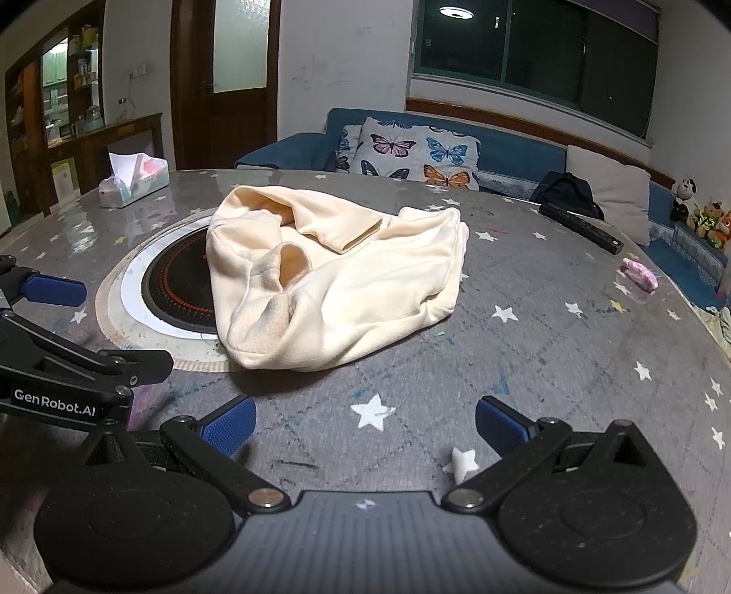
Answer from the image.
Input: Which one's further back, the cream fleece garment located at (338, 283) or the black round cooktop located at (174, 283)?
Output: The black round cooktop
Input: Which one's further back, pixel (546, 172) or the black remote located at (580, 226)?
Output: Pixel (546, 172)
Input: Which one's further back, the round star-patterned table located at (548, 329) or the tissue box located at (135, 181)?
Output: The tissue box
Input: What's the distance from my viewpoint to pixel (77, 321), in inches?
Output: 8.9 in
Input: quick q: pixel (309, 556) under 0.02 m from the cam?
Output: No
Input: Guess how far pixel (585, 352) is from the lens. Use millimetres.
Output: 238 mm
